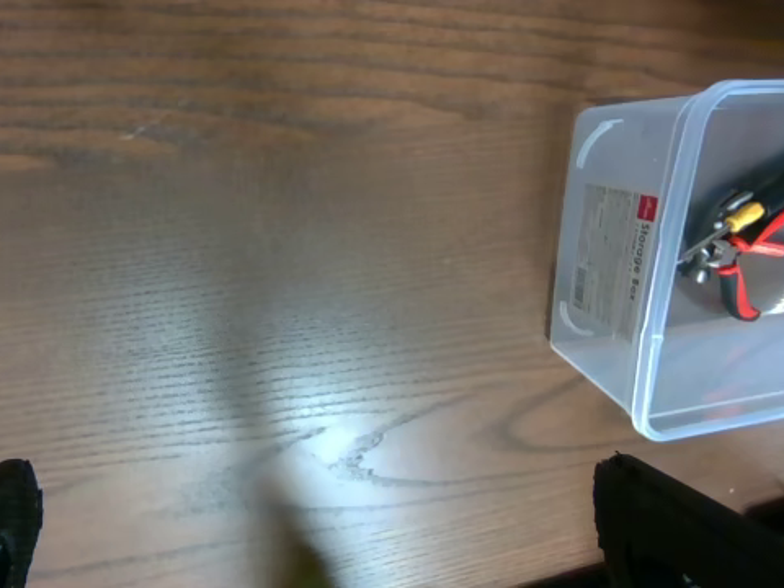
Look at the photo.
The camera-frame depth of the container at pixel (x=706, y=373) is 421 mm.
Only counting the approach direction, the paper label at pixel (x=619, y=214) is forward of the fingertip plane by 206 mm.
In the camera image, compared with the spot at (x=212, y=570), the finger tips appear higher.
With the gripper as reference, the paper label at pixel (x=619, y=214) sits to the right.
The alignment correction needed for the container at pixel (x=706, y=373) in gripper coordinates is 294 mm to the right and 169 mm down.
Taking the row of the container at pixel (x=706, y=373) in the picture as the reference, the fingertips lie below it.
